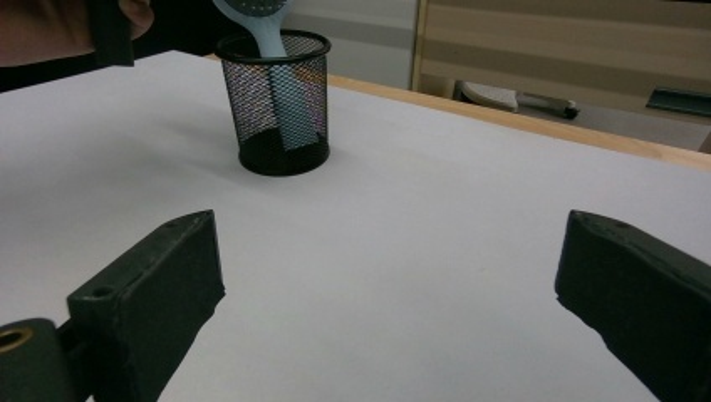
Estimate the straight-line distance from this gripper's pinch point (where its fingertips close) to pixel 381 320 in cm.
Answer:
10.0

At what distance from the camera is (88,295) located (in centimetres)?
5.5

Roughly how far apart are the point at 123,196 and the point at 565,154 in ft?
1.262

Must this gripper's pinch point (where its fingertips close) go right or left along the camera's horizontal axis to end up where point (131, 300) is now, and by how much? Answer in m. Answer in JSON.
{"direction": "left", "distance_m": 0.044}

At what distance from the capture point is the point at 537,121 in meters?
0.451

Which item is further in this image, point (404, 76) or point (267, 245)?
point (404, 76)

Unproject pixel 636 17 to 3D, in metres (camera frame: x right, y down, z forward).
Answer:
(0.827, -0.538, 1.063)

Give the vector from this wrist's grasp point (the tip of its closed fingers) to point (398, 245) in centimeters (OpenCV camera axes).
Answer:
(2.0, 2.3, 12.9)

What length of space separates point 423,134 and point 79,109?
39.0 cm

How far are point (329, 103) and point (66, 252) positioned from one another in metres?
0.300

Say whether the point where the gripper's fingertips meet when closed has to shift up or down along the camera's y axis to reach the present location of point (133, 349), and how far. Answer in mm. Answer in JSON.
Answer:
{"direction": "down", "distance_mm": 17}

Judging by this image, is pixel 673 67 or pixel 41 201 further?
pixel 673 67

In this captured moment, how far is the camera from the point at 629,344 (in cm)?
7.6

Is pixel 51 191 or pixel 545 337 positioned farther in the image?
pixel 51 191

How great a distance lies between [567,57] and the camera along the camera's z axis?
121.1cm

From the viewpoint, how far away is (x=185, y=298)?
0.073 m

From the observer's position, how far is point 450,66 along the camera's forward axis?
4.698ft

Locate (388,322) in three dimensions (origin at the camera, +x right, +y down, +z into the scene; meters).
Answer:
(0.018, 0.065, 0.194)

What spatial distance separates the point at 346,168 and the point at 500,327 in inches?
7.13

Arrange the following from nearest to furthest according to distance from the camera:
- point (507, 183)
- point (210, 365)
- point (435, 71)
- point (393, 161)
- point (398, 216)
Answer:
1. point (210, 365)
2. point (398, 216)
3. point (507, 183)
4. point (393, 161)
5. point (435, 71)

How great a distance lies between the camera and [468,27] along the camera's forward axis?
131.7cm

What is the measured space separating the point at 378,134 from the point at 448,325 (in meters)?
0.226

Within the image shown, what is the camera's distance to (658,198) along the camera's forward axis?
287 millimetres

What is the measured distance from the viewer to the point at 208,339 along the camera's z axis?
184 mm

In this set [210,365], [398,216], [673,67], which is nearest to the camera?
[210,365]

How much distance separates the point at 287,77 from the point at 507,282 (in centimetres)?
20.0

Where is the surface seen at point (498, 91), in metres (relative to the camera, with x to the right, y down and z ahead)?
(0.750, -0.570, 1.892)
